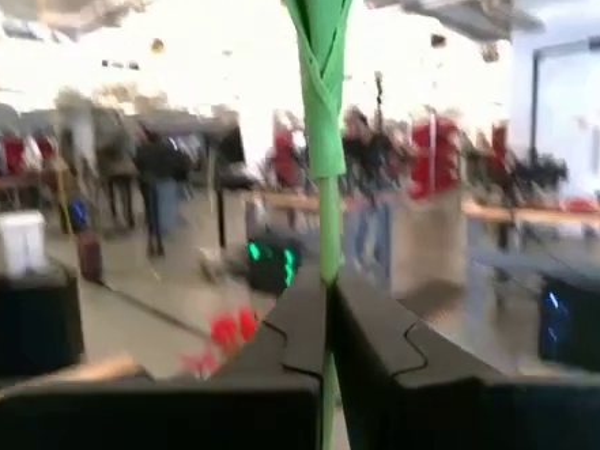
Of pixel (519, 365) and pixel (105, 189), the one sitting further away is pixel (105, 189).
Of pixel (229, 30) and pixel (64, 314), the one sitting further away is pixel (229, 30).
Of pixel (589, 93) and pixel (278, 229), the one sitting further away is pixel (278, 229).
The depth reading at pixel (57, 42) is 4.36 metres.
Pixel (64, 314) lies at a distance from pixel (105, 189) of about 2.57 metres.
